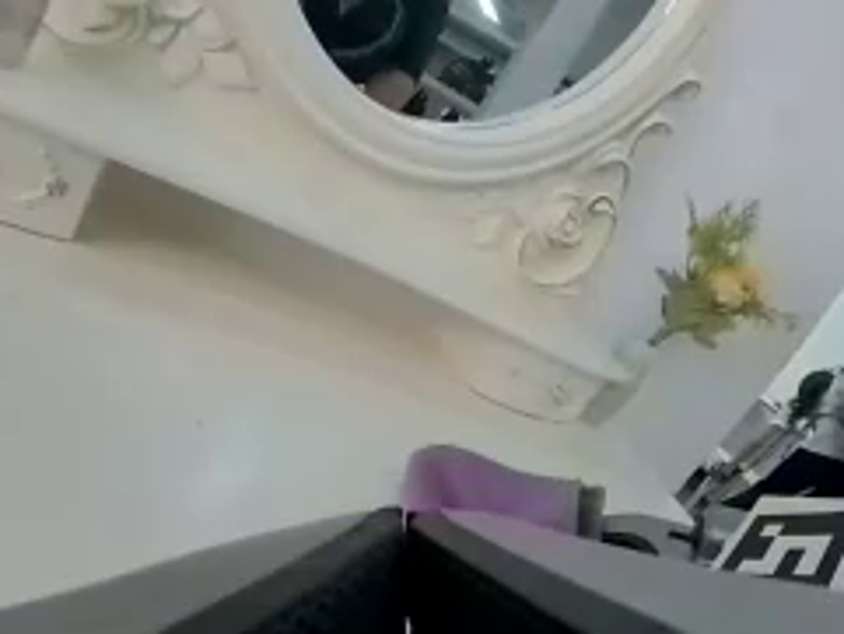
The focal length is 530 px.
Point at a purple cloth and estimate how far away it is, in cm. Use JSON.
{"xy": [443, 481], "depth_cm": 30.7}
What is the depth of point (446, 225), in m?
0.556
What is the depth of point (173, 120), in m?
0.429
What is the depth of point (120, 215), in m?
0.421
